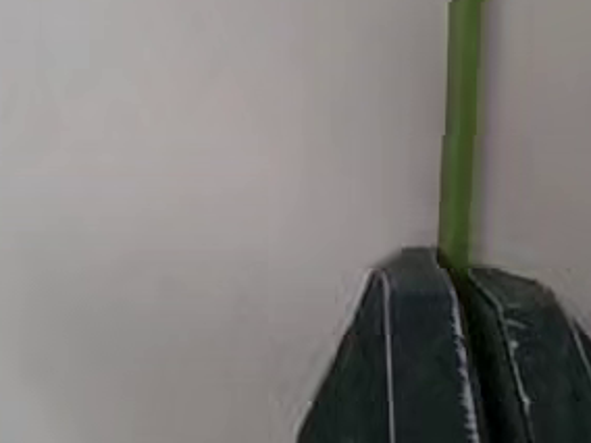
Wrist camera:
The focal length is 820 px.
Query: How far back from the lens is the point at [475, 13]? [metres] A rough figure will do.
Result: 0.10 metres
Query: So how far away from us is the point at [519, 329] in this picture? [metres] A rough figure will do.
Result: 0.07 metres
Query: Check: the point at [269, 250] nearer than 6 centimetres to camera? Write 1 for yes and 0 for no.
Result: 0
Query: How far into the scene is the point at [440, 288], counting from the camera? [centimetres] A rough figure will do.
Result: 8 centimetres
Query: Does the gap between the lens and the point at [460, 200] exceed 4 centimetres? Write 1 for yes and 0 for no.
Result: 1
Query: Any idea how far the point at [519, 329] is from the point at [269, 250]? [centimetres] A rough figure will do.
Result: 4 centimetres
